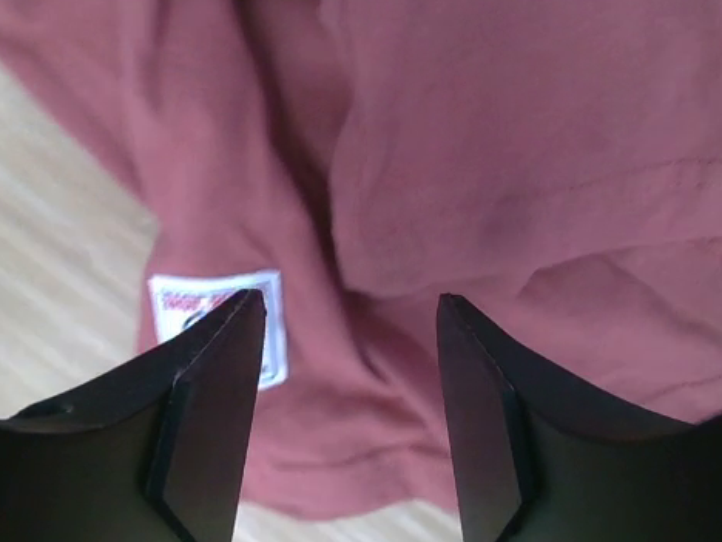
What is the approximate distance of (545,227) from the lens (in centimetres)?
17.5

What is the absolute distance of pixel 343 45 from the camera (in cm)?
16.9

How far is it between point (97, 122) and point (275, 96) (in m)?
0.063

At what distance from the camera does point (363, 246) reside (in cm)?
18.7

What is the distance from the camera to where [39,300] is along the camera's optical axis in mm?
223

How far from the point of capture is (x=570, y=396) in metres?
0.086

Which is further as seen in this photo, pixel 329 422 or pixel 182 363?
pixel 329 422

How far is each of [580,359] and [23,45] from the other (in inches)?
8.02

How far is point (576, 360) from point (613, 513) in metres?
0.139

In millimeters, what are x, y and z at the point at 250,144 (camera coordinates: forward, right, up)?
(173, -32, 37)

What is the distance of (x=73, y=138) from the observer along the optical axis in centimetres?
19.8

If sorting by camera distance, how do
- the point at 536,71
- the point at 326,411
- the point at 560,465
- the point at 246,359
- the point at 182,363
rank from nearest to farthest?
the point at 560,465
the point at 182,363
the point at 246,359
the point at 536,71
the point at 326,411

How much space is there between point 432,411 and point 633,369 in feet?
0.208

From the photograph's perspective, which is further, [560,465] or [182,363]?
[182,363]

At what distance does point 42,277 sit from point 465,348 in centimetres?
17.3

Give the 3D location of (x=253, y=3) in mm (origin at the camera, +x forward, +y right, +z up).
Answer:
(171, -31, 78)

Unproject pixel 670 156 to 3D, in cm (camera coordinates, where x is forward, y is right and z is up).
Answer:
(16.2, 8.4, 3.1)

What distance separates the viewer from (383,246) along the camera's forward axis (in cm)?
18.5

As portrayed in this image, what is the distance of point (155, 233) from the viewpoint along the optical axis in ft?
0.667

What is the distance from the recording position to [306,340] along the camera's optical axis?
0.666ft

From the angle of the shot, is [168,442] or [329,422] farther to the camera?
[329,422]

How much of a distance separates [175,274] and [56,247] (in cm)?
5.8

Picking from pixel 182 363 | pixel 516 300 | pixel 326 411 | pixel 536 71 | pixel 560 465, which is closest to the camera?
pixel 560 465
